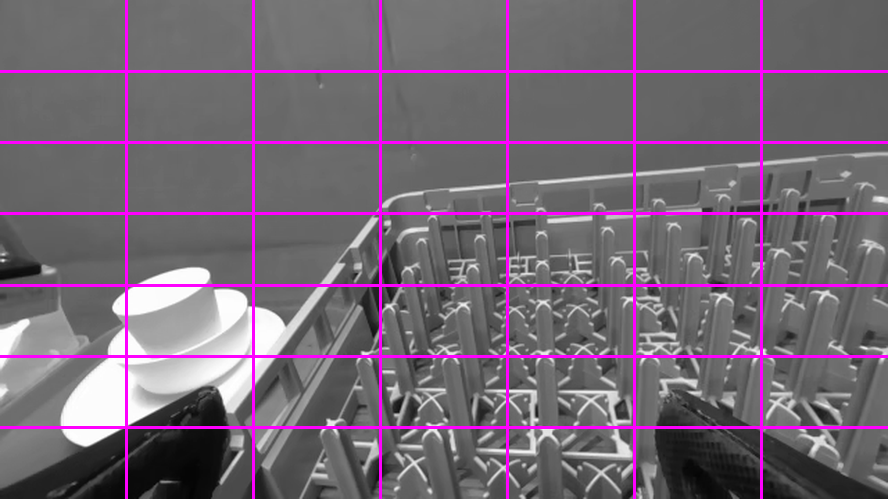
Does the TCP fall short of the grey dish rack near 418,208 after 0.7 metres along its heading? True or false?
False
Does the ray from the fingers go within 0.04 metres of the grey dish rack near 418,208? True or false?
False
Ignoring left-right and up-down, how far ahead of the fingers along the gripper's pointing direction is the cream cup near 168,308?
0.233 metres from the fingertips.
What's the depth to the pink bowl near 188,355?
Maybe 0.367 metres.
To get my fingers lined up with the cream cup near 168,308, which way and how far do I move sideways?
It's 0.220 metres left.
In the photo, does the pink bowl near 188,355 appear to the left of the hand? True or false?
True
